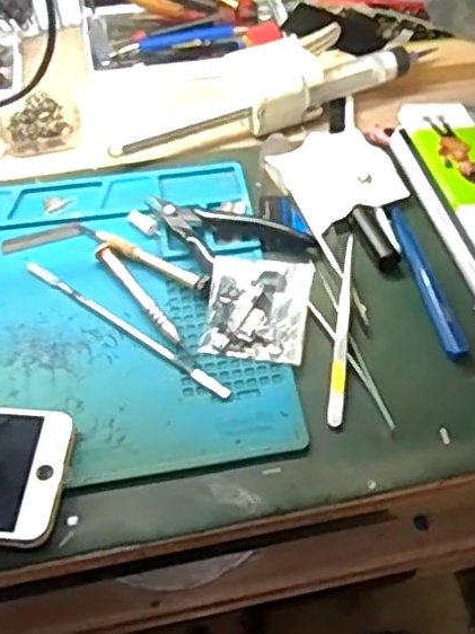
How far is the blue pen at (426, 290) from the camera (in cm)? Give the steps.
Opposite edges: (390, 206), (462, 359)
Physical span across the view ≈ 11.6 cm
Apparent span = √((462 − 390)² + (359 − 206)²) = 169 px
Focal length ≈ 750 px
Distance = focal length × physical span / apparent span = 750 × 11.6 / 169 = 51.5 cm
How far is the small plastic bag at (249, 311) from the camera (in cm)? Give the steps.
Opposite edges: (208, 301), (307, 315)
Physical span across the view ≈ 6.6 cm
Apparent span = √((307 − 208)² + (315 − 301)²) = 100 px
Distance = focal length × physical span / apparent span = 750 × 6.6 / 100 = 49.5 cm
